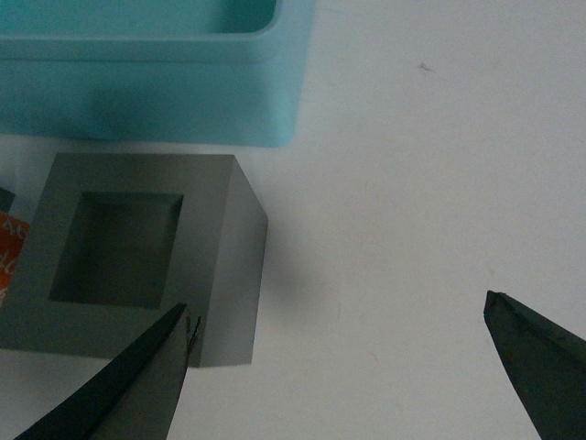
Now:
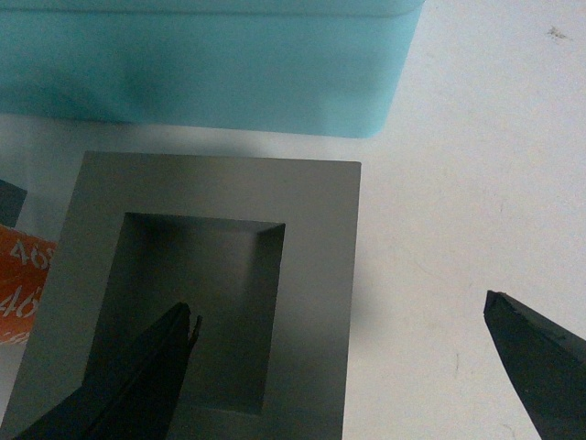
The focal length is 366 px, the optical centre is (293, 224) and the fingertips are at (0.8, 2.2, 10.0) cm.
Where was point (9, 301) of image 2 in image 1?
[0, 259]
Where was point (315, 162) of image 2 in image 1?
[205, 155]
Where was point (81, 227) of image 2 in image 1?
[51, 203]
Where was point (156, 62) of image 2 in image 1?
[112, 96]
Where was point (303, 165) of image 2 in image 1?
[198, 158]
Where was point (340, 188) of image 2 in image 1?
[219, 172]
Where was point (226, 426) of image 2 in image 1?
[133, 321]
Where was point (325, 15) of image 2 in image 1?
[211, 62]
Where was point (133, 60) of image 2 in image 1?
[96, 94]
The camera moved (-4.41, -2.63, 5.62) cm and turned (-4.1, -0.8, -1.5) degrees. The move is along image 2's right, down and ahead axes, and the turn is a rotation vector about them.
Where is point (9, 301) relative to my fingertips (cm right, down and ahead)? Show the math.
Same point in image 1: (0, 259)
Lens distortion: small
Corrected for the turn = (0, 259) rotated by (4.1, 0.8, 1.5) degrees = (9, 225)
Disparity in y = 225 - 301 = -76 px
Pixels from centre = 225 - 224 = 1 px
Depth = (focal length * move down - pixels from centre * move ahead) / disparity = (366 * (-2.63) - 1 * 5.62) / (-76) = (-962.58 - 5.62) / (-76) = -968.2 / (-76) = 12.7 cm
Right of the camera ~ -10.0 cm
Down from the camera ~ 2.7 cm
Offset = (right, down, depth) - fingertips = (-10.0, 2.7, 12.7) - (0.8, 2.2, 10.0) = (-10.8, 0.5, 2.7) cm
Between the fingers? no
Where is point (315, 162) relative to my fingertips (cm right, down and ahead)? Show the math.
Same point in image 1: (205, 155)
Lens distortion: small
Corrected for the turn = (205, 155) rotated by (4.1, 0.8, 1.5) degrees = (211, 125)
Disparity in x = 211 - 315 = -104 px
Pixels from centre = 211 - 293 = -82 px
Depth = (focal length * move right - pixels from centre * move ahead) / disparity = (366 * (-4.41) - (-82) * 5.62) / (-104) = (-1614.06 - (-460.84)) / (-104) = -1153.22 / (-104) = 11.1 cm
Right of the camera = (x - centre x) * depth / focal length = (315 - 293) * 11.1 / 366 = 0.7 cm
Down from the camera = (y - centre y) * depth / focal length = (162 - 224) * 11.1 / 366 = -1.9 cm
Offset = (right, down, depth) - fingertips = (0.7, -1.9, 11.1) - (0.8, 2.2, 10.0) = (-0.1, -4.1, 1.1) cm
Between the fingers? no
